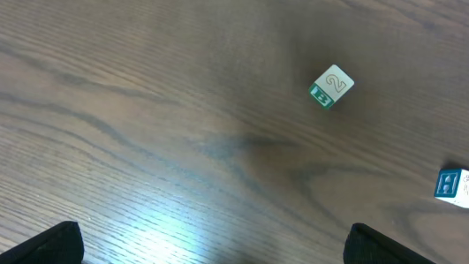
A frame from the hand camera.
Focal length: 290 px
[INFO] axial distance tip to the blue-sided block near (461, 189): 0.150 metres
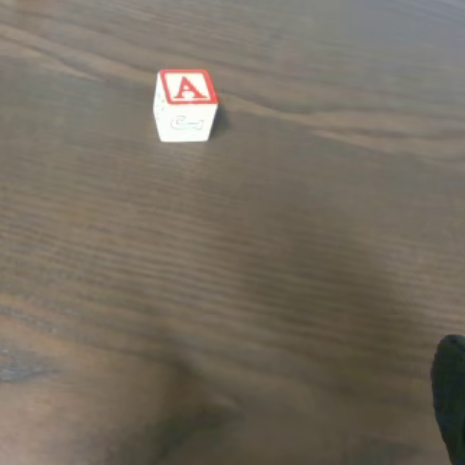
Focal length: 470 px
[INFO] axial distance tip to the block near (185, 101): 0.184 metres
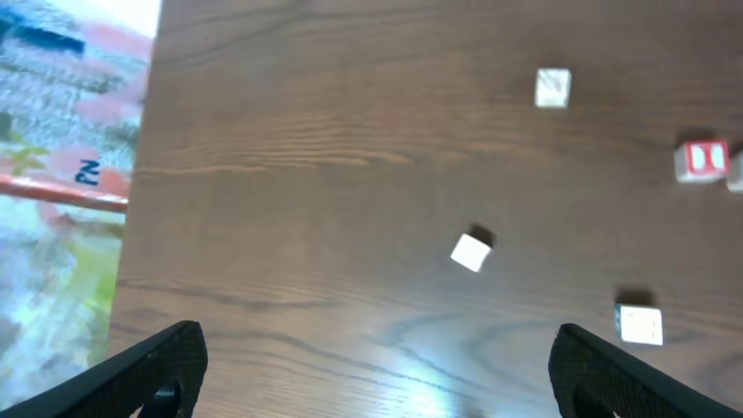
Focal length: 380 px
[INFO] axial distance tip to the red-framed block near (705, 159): 0.255 metres
